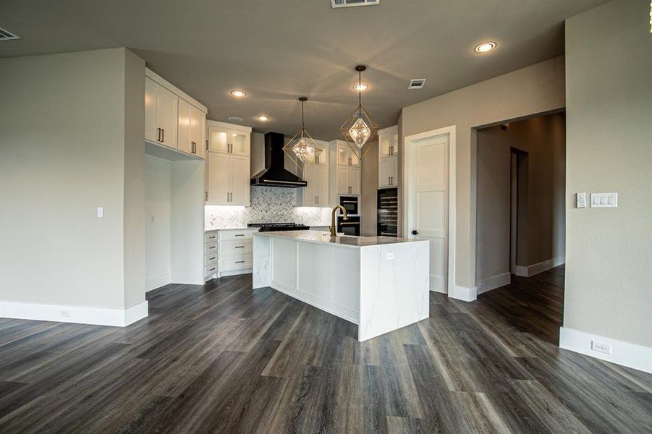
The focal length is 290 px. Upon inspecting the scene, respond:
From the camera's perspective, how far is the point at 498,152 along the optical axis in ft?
14.8

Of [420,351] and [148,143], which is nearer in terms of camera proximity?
[420,351]

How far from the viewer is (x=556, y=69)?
10.1 feet

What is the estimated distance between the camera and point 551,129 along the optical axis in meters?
5.85

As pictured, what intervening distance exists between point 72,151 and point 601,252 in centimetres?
511

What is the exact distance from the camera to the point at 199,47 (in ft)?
9.78

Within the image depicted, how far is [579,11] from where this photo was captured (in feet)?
7.98

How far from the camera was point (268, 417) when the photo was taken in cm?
167

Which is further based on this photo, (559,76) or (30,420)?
(559,76)

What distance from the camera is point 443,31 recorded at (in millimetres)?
2686

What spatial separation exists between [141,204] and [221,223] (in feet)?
8.21

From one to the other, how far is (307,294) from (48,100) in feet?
11.9

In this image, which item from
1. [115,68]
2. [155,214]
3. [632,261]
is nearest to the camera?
[632,261]

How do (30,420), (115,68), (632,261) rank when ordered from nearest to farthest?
(30,420), (632,261), (115,68)

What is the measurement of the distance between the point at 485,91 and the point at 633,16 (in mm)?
1484

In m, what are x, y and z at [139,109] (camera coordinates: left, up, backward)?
(2.08, 1.19, -3.24)

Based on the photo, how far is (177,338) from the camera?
2.72 metres

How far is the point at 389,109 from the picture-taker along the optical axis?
470 centimetres

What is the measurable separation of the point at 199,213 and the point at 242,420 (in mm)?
3740

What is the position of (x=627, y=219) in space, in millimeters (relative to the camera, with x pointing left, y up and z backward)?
(-2312, -19, -2236)

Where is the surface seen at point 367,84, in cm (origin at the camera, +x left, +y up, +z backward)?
(-54, 172, -380)

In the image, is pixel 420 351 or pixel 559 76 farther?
pixel 559 76

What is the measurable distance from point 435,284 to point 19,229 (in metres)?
5.22
